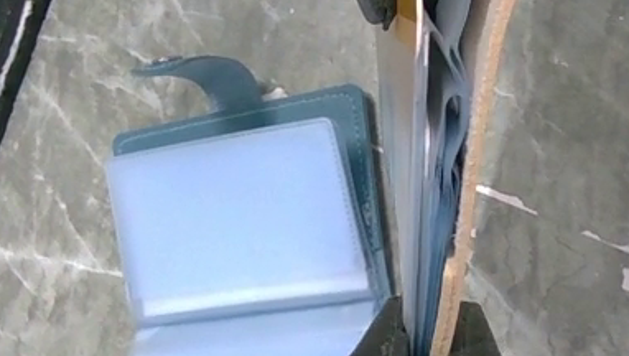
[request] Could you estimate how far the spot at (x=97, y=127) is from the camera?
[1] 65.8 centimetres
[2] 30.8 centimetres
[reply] [2]
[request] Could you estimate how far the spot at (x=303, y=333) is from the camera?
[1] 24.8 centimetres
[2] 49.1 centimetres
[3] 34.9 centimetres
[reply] [1]
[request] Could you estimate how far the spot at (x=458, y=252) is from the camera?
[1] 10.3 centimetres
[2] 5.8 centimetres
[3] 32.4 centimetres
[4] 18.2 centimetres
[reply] [1]
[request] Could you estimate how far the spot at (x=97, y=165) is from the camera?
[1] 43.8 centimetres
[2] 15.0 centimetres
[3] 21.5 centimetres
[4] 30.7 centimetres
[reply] [4]
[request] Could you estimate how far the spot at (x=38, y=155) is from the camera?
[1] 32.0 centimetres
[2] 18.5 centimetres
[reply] [1]
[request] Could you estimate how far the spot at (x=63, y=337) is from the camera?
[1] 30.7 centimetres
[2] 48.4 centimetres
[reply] [1]
